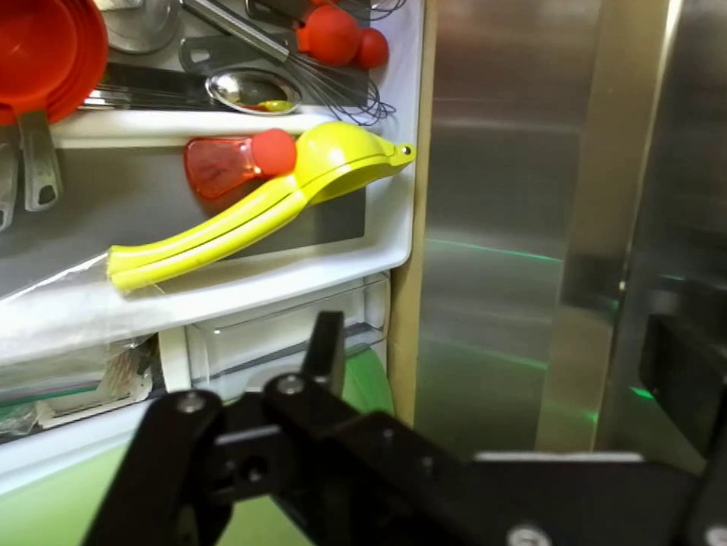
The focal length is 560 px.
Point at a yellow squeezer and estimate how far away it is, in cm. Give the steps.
Location: (347, 158)
Edges: (107, 272), (380, 138)
Span in pixels = √((380 - 107)² + (272 - 138)²) = 304 px
Real span ≈ 21.1 cm
Depth = focal length × real span / span in pixels = 560 × 21.1 / 304 = 38.9 cm
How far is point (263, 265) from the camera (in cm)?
42.9
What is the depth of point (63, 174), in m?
0.33
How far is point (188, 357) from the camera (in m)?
0.40
